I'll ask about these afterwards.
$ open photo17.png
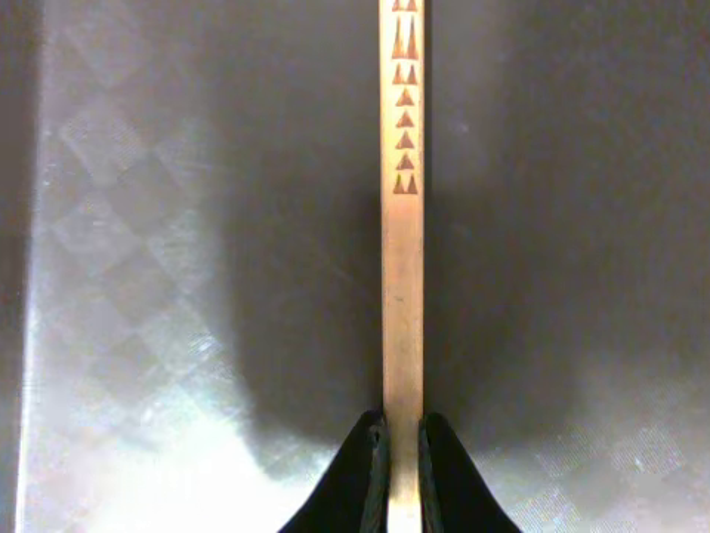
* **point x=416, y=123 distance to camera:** 3.3 in
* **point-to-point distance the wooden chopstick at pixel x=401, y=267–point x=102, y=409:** 2.6 in
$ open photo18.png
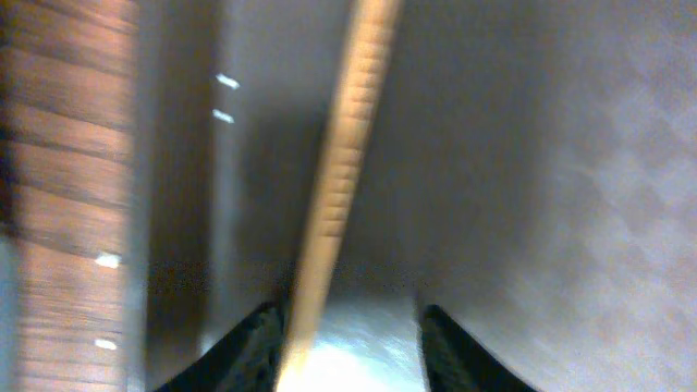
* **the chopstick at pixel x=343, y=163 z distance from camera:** 3.6 in
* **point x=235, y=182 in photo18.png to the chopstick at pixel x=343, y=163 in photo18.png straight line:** 1.1 in
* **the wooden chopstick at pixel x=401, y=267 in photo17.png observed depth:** 3.5 in
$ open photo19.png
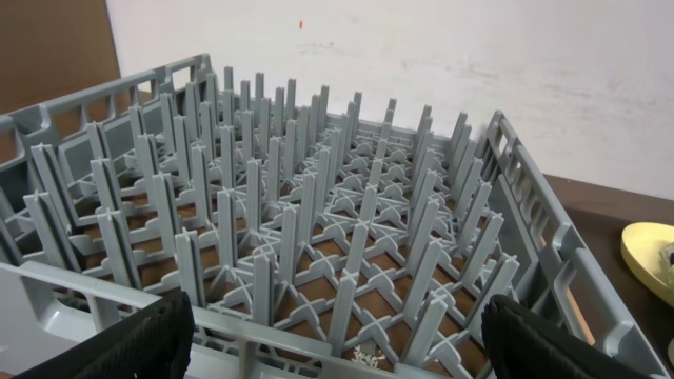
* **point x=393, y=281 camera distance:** 12.6 in
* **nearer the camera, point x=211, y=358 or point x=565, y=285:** Point x=211, y=358
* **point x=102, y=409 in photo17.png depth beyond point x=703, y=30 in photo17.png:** 0.9 in
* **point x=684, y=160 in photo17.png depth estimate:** 3.2 in
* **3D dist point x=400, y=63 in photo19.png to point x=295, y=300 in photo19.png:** 16.4 in
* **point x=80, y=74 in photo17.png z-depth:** 3.5 in
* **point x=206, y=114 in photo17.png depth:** 3.5 in
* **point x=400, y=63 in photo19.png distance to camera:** 21.5 in
